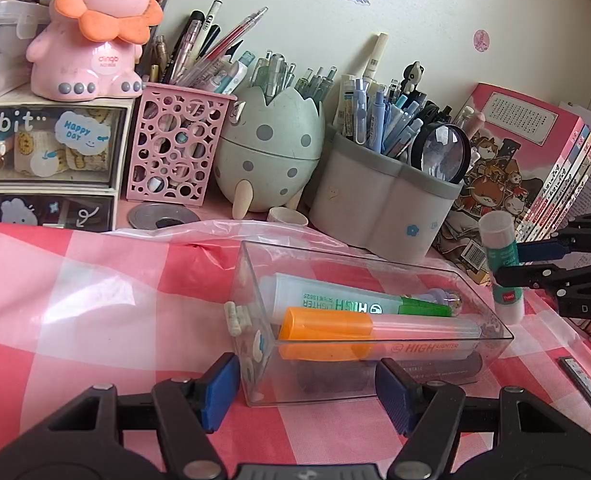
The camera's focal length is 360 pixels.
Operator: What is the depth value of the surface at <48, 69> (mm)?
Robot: 136 millimetres
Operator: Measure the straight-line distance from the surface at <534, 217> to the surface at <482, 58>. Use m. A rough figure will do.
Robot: 0.23 metres
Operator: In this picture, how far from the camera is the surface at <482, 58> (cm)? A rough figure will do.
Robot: 40 centimetres
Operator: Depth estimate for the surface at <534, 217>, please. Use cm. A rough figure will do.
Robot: 33 centimetres
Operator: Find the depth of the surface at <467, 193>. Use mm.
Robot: 393 millimetres
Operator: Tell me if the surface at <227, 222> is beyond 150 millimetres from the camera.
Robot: yes
